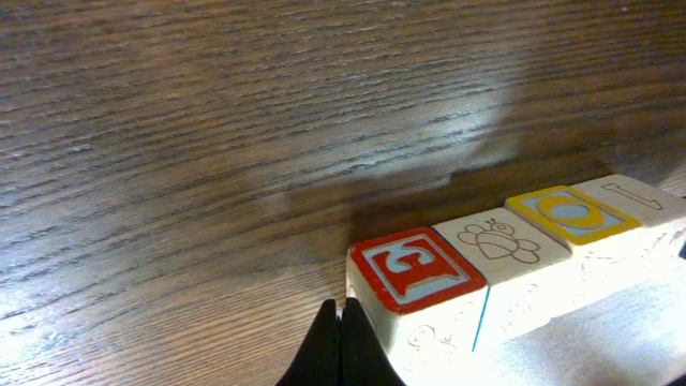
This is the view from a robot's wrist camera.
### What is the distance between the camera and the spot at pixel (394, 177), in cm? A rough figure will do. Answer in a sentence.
From the lens, the spot at pixel (394, 177) is about 10 centimetres away.

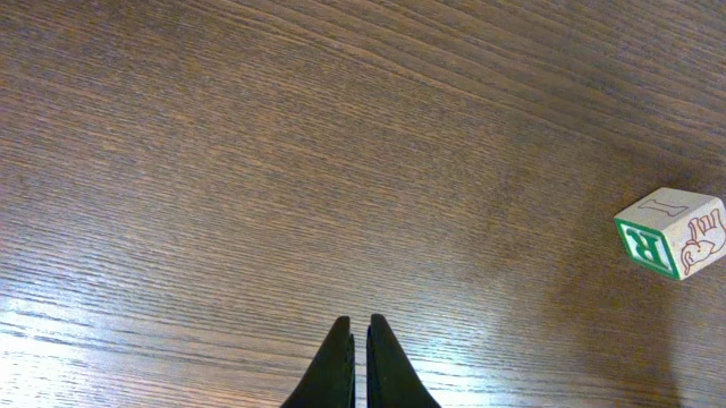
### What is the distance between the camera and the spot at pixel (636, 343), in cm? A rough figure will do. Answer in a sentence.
From the lens, the spot at pixel (636, 343) is about 21 centimetres away.

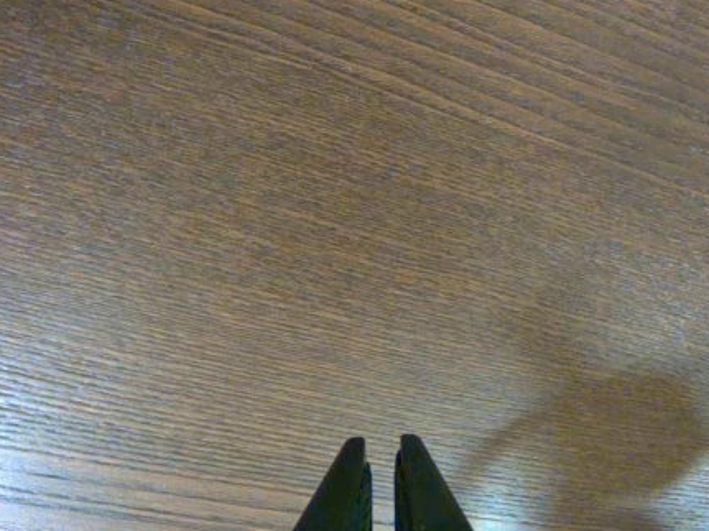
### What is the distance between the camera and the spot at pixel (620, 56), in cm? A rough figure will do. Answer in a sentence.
From the lens, the spot at pixel (620, 56) is about 17 centimetres away.

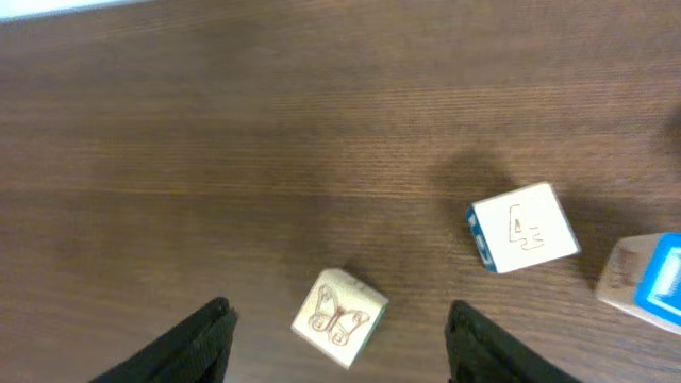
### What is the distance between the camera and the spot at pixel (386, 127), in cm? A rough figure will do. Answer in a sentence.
From the lens, the spot at pixel (386, 127) is about 19 centimetres away.

